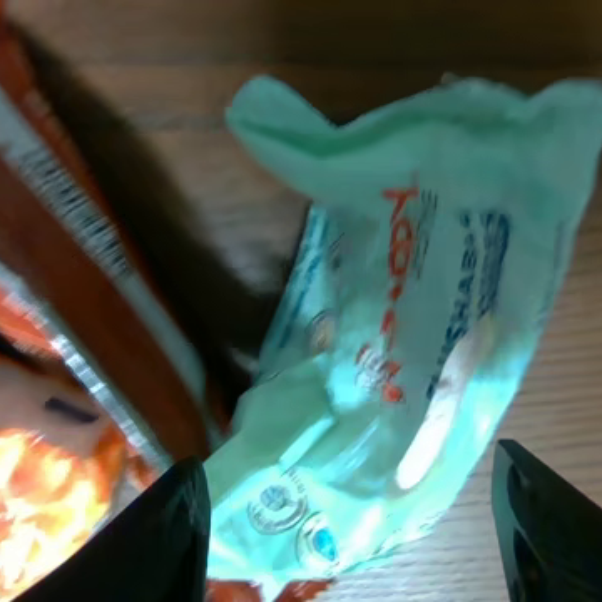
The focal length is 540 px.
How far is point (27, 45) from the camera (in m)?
0.119
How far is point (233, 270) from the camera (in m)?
0.135
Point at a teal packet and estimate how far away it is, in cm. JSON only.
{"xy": [445, 183], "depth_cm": 10.6}
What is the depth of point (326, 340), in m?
0.116
